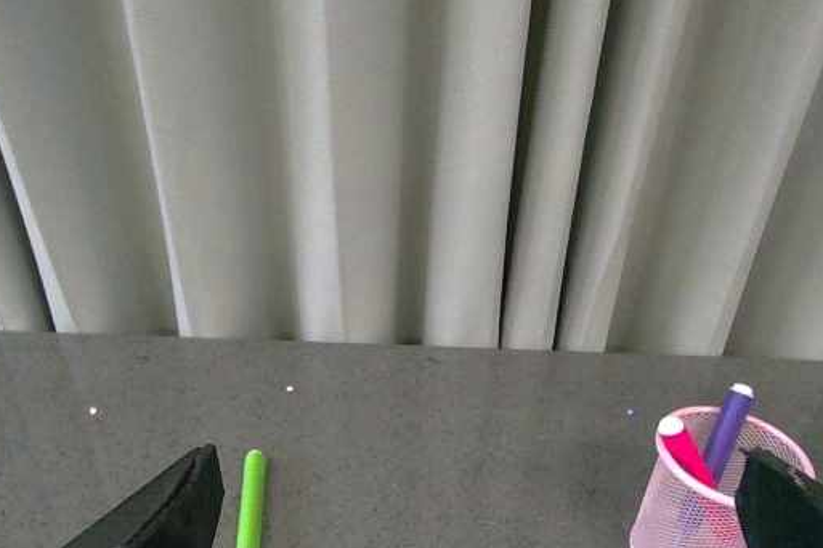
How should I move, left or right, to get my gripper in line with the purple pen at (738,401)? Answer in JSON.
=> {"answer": "right"}
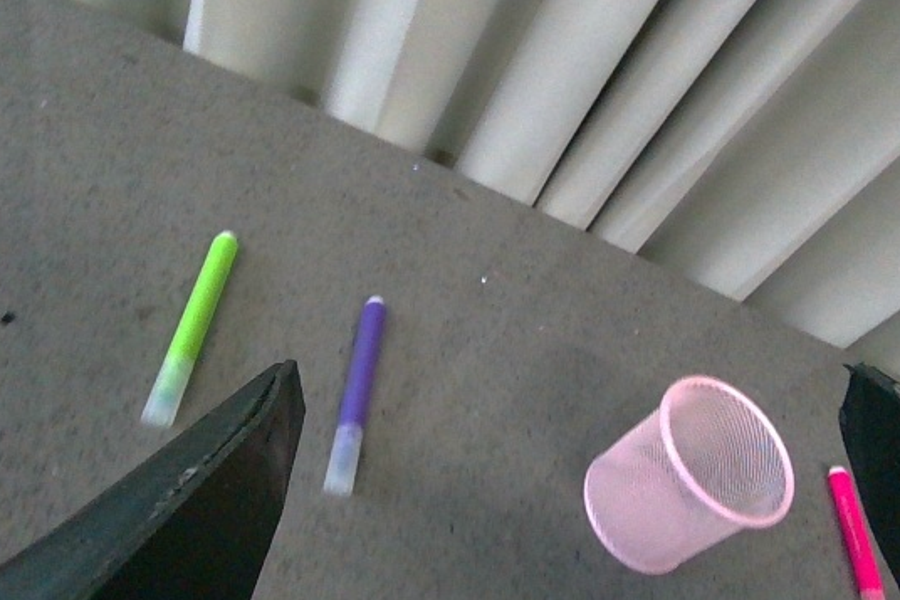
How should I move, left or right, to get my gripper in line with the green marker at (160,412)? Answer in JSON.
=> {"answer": "left"}
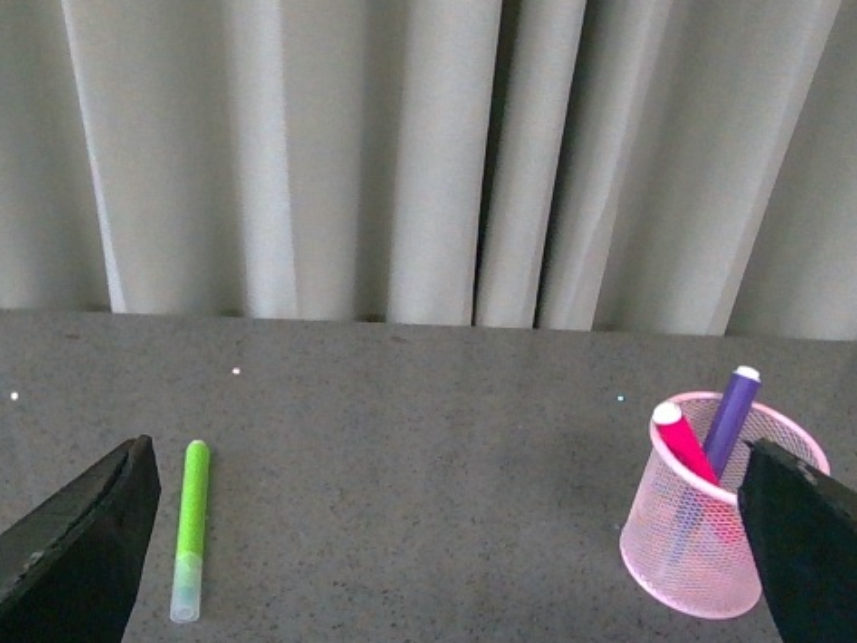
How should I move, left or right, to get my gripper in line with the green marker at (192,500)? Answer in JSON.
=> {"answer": "left"}
